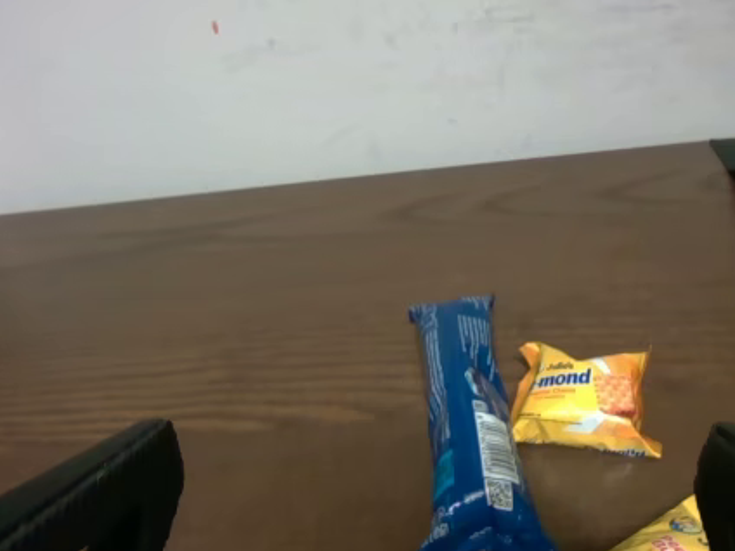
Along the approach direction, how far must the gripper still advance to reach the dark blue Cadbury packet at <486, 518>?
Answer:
83mm.
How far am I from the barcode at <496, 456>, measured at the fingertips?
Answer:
157mm.
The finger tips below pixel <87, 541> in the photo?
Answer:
No.
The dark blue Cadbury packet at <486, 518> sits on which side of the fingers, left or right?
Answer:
Right.
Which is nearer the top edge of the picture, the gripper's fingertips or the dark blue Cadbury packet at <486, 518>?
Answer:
The gripper's fingertips.
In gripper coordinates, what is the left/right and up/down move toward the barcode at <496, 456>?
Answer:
27mm right and 112mm down.
